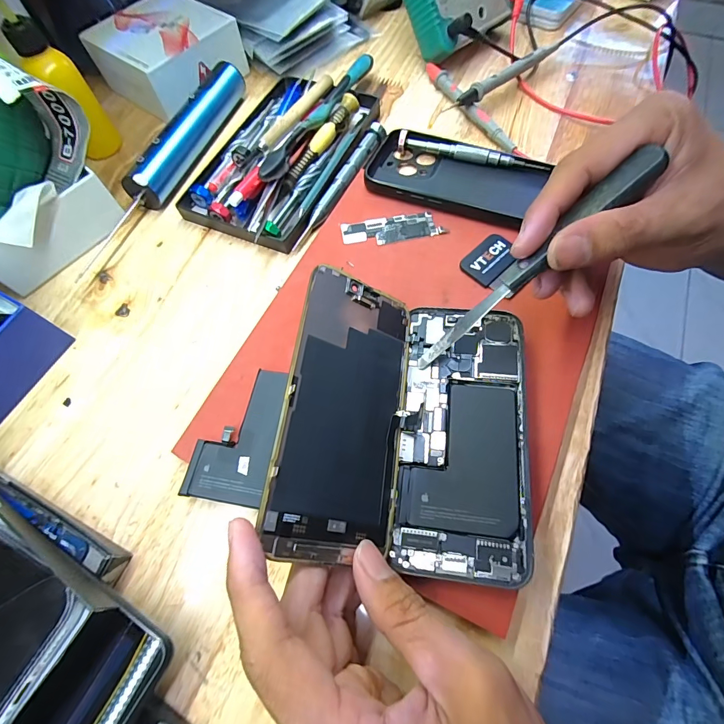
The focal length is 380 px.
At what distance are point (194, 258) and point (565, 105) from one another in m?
0.347

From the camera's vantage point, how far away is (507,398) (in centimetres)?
20.8

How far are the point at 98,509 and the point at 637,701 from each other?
37.7 centimetres

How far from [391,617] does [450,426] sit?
0.309 ft

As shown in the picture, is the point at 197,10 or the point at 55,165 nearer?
the point at 55,165

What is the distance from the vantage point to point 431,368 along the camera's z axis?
21.9 cm

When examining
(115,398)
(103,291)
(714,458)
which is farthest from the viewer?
(714,458)

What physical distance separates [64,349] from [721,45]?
2.473m

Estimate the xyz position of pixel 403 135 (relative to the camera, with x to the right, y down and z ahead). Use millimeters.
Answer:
(33, -181, 304)

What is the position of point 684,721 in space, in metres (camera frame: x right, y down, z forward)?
(0.219, 0.244, 0.259)

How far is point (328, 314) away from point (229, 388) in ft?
0.271

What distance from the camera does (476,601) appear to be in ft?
0.583

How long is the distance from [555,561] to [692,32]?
2330mm

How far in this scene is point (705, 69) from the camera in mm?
1582

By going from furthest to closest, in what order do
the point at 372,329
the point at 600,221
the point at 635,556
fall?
the point at 635,556
the point at 372,329
the point at 600,221

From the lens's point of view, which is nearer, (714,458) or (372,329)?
(372,329)

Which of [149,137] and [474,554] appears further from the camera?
[149,137]

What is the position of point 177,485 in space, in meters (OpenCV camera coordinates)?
(-0.105, 0.070, 0.216)

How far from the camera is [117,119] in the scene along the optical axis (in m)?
0.365

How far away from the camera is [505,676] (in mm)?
132

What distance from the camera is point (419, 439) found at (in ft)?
0.671

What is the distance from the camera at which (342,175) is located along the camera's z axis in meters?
0.295

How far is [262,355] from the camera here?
239mm
